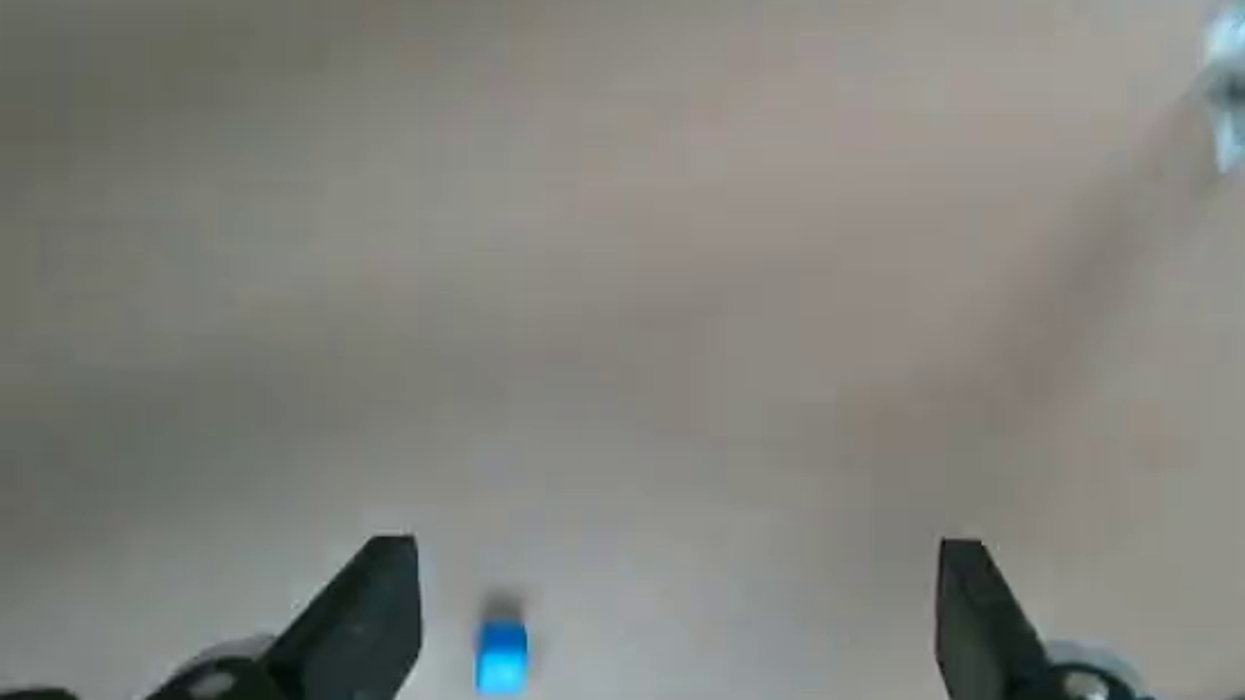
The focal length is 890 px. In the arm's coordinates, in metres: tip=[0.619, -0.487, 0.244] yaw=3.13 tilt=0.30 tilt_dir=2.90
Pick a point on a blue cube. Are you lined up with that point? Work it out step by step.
Blue cube: at (503, 662)
Going straight down, the gripper lands at: (559, 282)
Error right in the picture ~ -0.034 m
Error up in the picture ~ -0.163 m
Picture right, in the arm's axes = (cos(yaw), sin(yaw)) = (cos(3.13), sin(3.13)) = (-1.000, 0.012)
Picture up, in the arm's axes = (-sin(yaw), cos(yaw)) = (-0.012, -1.000)
Move = error right * picture right + error up * picture up = -0.034 * (-1.000, 0.012) + (-0.163) * (-0.012, -1.000) = (0.036, 0.163) m
Target = tip + move = (0.619, -0.487) + (0.036, 0.163) = (0.655, -0.324) m
Distance to move = sqrt(0.036**2 + 0.163**2) = 0.167 m
Lined up (within 0.02 m)? 0.167 >= 0.02, so no
